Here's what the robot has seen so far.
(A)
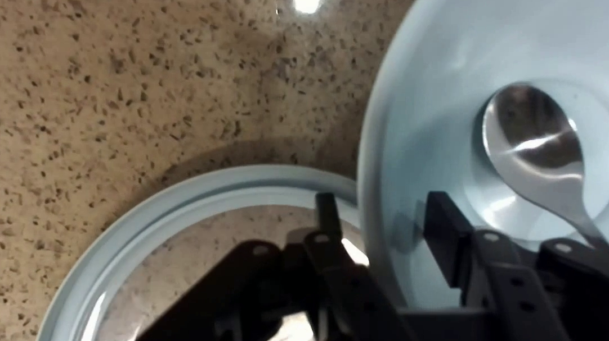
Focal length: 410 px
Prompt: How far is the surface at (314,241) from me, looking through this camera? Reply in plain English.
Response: Estimated at 12.4 centimetres.

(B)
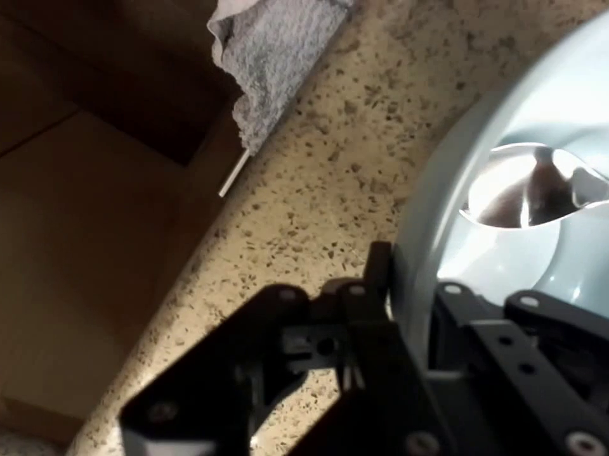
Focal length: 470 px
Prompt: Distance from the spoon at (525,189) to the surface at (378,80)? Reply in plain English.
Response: Around 7.5 centimetres.

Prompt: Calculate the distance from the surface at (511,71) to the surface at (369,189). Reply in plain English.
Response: My estimate is 7.9 centimetres.

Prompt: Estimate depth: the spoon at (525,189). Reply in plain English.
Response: It's 18.9 centimetres away.

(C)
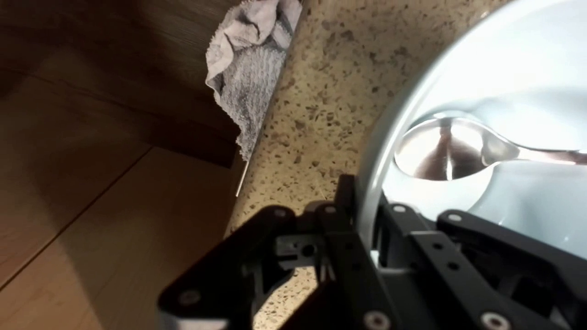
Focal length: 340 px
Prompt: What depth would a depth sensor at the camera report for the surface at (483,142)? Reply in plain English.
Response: Somewhere near 19.3 centimetres.

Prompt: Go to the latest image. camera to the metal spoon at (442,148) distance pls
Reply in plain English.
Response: That's 19.5 centimetres.

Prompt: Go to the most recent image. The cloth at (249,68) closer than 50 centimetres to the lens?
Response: Yes.

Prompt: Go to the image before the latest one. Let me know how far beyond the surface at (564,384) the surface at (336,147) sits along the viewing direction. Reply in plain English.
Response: 11.8 centimetres behind.

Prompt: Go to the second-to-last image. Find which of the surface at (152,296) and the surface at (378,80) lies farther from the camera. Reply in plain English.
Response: The surface at (152,296).

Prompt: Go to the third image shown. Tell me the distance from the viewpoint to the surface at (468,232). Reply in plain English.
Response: 11.5 centimetres.

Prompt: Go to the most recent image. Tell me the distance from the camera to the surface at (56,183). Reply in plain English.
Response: Looks like 56.2 centimetres.

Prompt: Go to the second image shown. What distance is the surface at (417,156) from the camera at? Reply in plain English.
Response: Looks like 20.8 centimetres.

